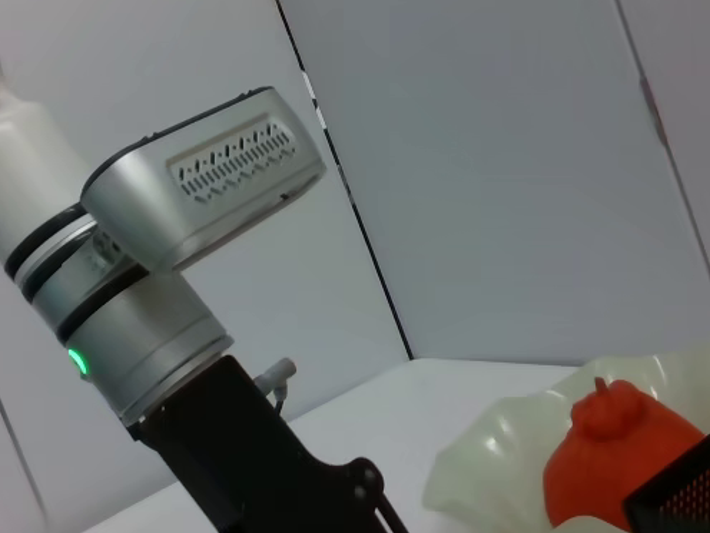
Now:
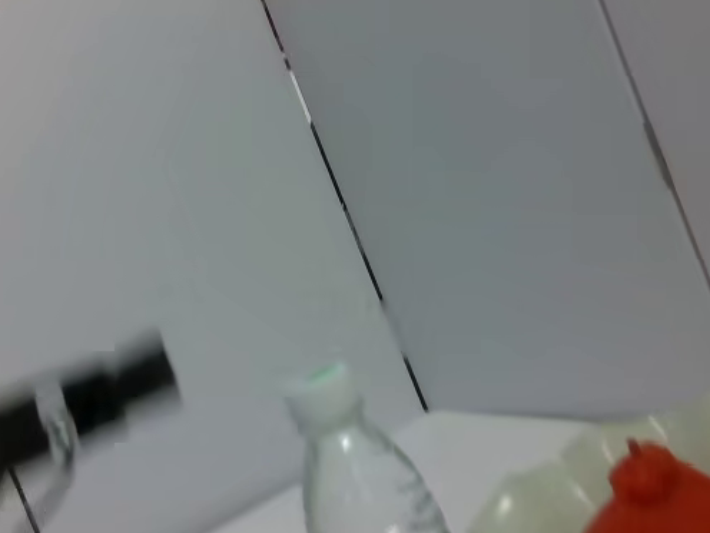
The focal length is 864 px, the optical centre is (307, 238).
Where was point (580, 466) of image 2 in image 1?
[552, 404]
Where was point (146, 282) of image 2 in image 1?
hidden
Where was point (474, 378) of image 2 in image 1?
[457, 327]
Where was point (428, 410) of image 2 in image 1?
[413, 358]
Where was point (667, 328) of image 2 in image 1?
[648, 282]
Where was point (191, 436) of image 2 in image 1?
hidden
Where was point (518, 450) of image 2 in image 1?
[495, 395]
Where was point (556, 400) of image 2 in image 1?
[535, 349]
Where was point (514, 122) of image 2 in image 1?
[513, 72]
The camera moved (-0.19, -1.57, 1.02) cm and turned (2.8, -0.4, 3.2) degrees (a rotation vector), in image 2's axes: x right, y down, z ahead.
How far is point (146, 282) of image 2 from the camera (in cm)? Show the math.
In image 1: hidden, so can't triangulate
Estimated depth ~ 86.4 cm
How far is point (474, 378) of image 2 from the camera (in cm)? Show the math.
In image 1: (457, 327)
Lens distortion: small
Without the rotation = (457, 327) rotated by (-2.8, 0.4, -3.2) degrees = (470, 361)
Parallax in y = 361 - 378 = -17 px
Pixels from centre = 361 - 238 = 123 px
Depth = (focal length * move down - pixels from centre * move ahead) / parallax = (864 * (-1.57) - 123 * 1.02) / (-17) = (-1356.48 - 125.46) / (-17) = -1481.94 / (-17) = 87.2 cm
